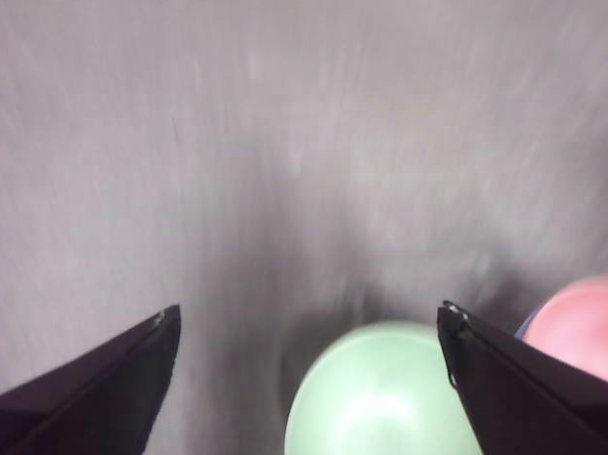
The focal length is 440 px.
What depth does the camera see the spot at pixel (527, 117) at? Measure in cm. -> 52.1 centimetres.
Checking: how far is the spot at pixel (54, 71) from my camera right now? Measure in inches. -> 20.7 inches.
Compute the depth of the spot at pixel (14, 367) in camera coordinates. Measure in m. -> 0.356 metres.
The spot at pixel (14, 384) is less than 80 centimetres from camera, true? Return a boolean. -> True
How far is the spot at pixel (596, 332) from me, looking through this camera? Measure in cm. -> 28.0 centimetres.
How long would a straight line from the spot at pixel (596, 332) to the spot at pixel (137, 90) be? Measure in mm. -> 499 millimetres.
